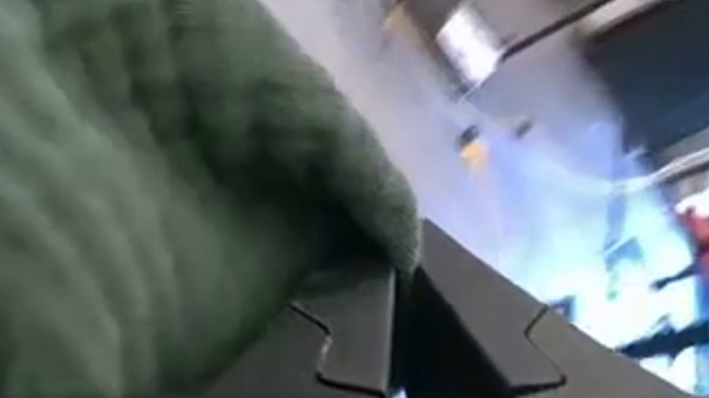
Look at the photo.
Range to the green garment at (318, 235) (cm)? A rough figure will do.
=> I'd say 9 cm.
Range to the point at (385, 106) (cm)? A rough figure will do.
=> I'd say 263 cm.
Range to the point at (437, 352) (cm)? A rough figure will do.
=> I'd say 8 cm.
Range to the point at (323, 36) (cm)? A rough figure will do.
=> I'd say 244 cm.
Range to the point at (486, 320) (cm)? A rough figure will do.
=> I'd say 7 cm.
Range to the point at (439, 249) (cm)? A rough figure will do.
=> I'd say 9 cm.
